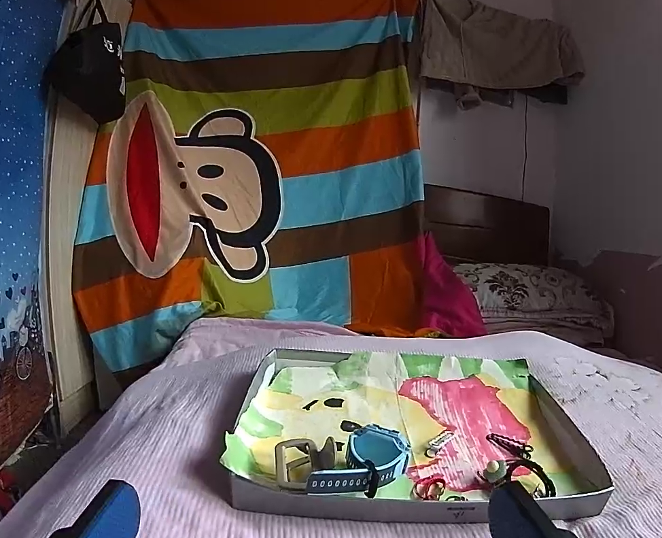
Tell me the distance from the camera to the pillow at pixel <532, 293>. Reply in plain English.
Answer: Measured from the camera, the pillow at pixel <532, 293> is 130 centimetres away.
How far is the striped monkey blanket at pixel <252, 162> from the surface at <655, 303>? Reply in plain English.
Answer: The real-world distance between the striped monkey blanket at pixel <252, 162> and the surface at <655, 303> is approximately 153 centimetres.
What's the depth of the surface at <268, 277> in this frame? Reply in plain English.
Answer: The surface at <268, 277> appears at a camera distance of 148 centimetres.
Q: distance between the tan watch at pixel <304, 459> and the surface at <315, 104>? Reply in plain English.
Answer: A straight line from the tan watch at pixel <304, 459> to the surface at <315, 104> would be 157 centimetres long.
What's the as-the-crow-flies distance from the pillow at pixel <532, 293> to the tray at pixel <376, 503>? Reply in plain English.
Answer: The Euclidean distance from the pillow at pixel <532, 293> to the tray at pixel <376, 503> measures 122 centimetres.
